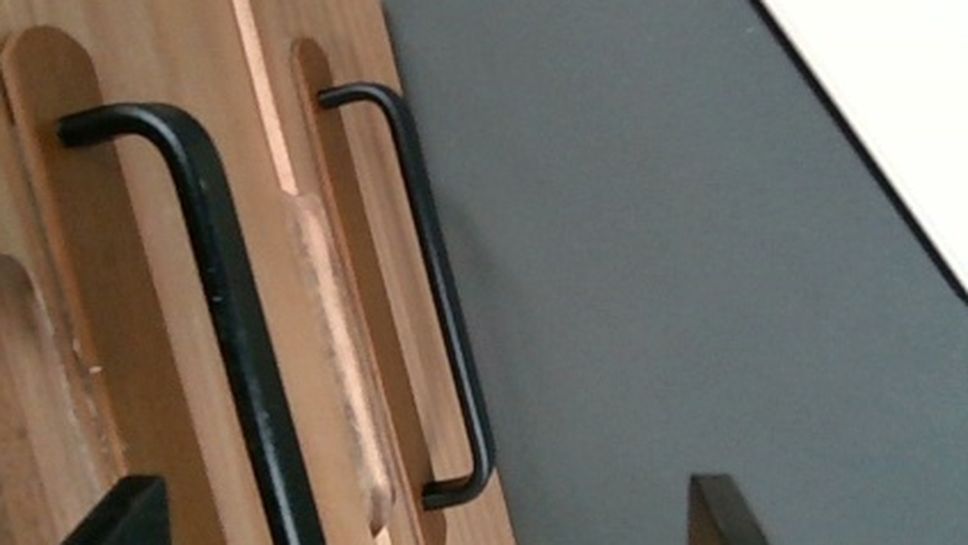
* **forward reach from the gripper tips to the handle located at (456, 491) (inches):** 7.0
